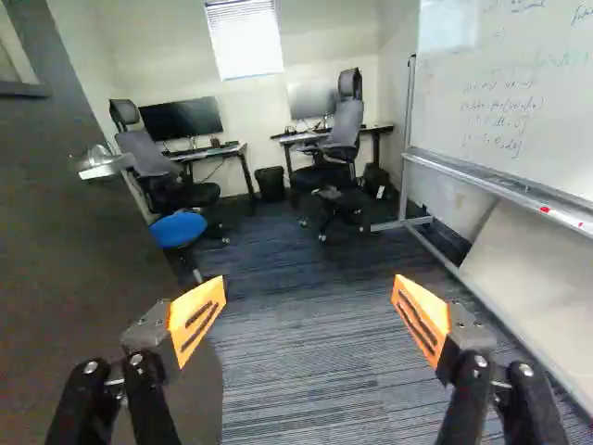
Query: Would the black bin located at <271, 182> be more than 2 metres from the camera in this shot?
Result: Yes.
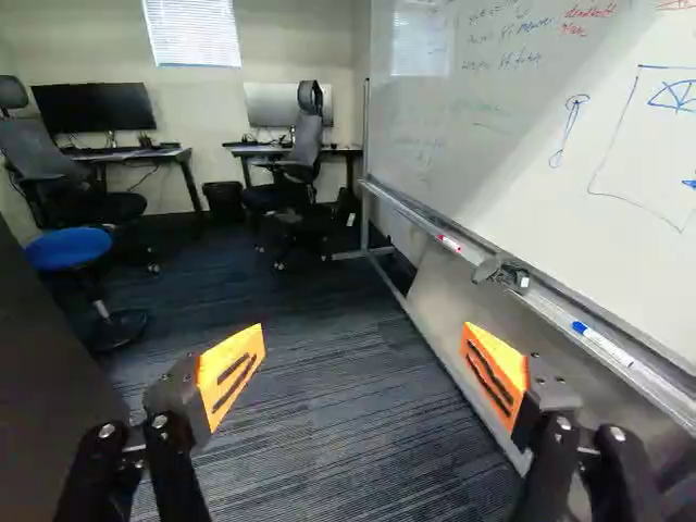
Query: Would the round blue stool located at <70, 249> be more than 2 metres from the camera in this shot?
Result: No.
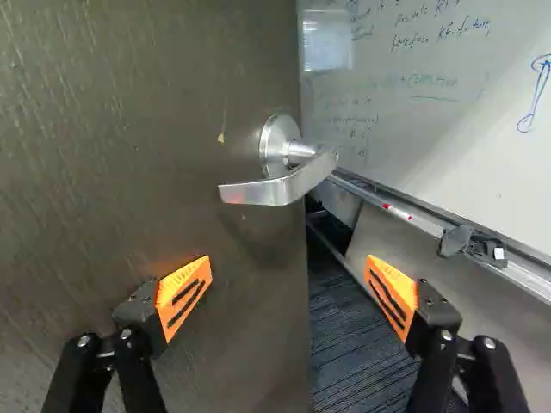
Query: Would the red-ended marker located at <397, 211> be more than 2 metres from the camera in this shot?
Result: No.
